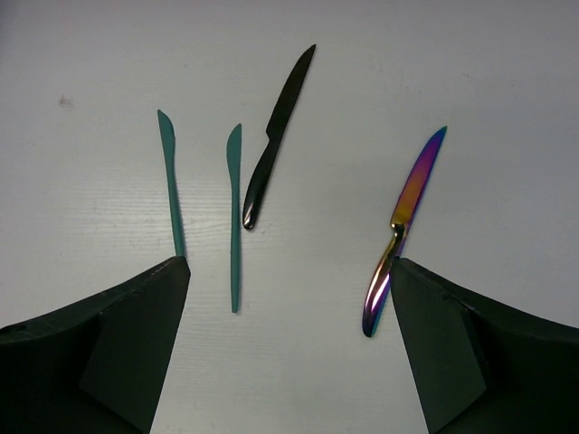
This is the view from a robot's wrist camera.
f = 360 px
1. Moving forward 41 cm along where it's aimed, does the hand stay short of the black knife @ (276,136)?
No.
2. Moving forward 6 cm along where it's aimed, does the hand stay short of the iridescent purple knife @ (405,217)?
Yes.
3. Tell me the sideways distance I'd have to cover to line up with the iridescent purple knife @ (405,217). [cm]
10.8 right
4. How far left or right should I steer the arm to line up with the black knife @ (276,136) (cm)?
1.2 left
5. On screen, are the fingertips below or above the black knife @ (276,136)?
Below.
